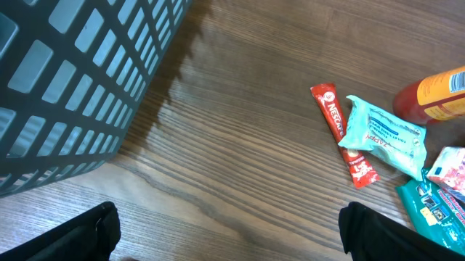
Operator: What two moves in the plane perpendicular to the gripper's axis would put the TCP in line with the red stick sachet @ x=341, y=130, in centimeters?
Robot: 14.7 centimeters to the right, then 6.8 centimeters down
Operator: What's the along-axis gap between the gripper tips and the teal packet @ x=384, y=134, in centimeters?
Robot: around 20.1 centimeters
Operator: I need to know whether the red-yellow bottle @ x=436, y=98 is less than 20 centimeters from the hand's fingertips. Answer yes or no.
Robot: no
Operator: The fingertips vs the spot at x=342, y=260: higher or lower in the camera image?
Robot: higher
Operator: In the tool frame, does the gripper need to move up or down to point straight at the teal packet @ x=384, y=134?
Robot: down
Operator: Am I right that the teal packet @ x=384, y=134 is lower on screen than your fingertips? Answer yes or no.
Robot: no
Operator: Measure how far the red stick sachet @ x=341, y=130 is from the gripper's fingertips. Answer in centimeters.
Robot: around 27.1 centimeters
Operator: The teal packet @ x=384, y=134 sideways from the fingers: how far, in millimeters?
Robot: 196 millimeters to the right
